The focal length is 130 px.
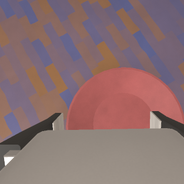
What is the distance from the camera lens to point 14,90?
237 millimetres

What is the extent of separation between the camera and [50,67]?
0.768 ft

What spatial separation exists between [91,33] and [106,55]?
0.162ft

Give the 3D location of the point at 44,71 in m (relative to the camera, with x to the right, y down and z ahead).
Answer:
(-0.080, -0.036, 0.235)

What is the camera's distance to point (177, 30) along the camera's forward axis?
21.6 cm

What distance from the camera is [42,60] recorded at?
237 millimetres

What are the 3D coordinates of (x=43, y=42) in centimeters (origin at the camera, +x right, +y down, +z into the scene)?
(-8.4, -8.8, 24.1)

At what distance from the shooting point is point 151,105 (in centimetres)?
20.1

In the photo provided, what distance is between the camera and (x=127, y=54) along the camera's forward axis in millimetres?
221

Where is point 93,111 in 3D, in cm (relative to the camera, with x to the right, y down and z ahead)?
(0.3, 3.0, 21.1)

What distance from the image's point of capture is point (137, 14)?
228 mm

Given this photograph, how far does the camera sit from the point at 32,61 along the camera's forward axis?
239 millimetres

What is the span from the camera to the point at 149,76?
7.53 inches
